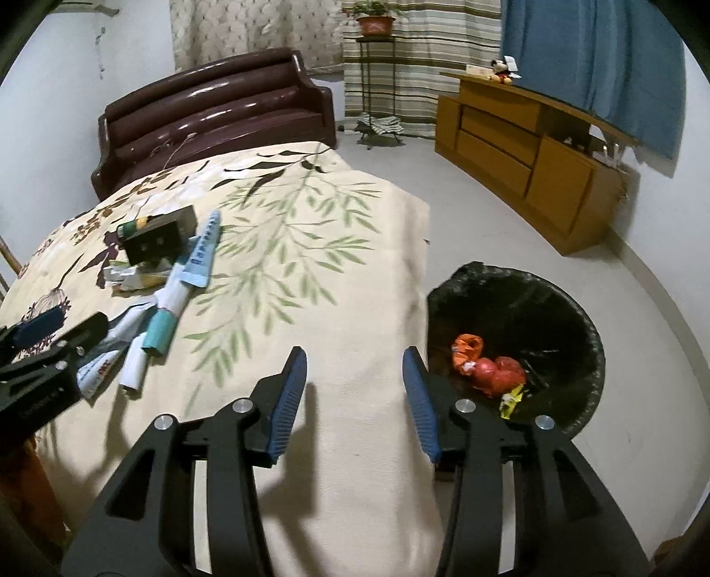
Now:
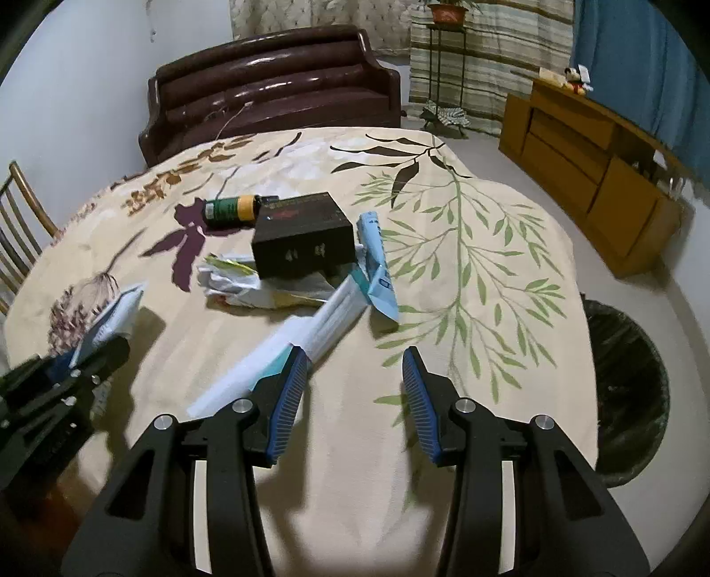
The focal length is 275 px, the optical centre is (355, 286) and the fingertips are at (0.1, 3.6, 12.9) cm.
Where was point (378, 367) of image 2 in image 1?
[193, 316]
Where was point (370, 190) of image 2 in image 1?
[230, 198]
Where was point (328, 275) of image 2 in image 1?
[173, 259]
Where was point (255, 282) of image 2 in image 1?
[133, 271]
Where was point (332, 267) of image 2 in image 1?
[174, 253]
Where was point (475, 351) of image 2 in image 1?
[259, 298]
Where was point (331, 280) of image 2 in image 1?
[174, 262]
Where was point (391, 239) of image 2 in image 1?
[229, 230]
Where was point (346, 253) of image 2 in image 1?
[176, 241]
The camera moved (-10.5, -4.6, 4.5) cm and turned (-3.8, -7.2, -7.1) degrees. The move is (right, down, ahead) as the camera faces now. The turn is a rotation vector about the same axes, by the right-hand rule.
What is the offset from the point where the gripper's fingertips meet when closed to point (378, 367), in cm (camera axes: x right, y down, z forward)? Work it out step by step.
Match in image 1: (193, 316)
Lens distortion: too large to triangulate
Depth by eye ≈ 13.7 cm
Right of the camera ≈ 1.2 cm
Down from the camera ≈ 4.2 cm
From the fingertips = (right, down, depth) − fingertips = (1.2, 4.2, 13.7) − (0.1, 3.6, 12.9) = (1.1, 0.6, 0.8) cm
Would the fingertips close on that exact spot? maybe
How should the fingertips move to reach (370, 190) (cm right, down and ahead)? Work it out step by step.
Match in image 1: (230, 198)
Lens distortion: too large to triangulate
Depth by eye ≈ 23.9 cm
Right of the camera ≈ 1.3 cm
Down from the camera ≈ -8.7 cm
From the fingertips = (right, down, depth) − fingertips = (1.3, -8.7, 23.9) − (0.1, 3.6, 12.9) = (1.2, -12.3, 11.0) cm
Would the fingertips close on that exact spot? no
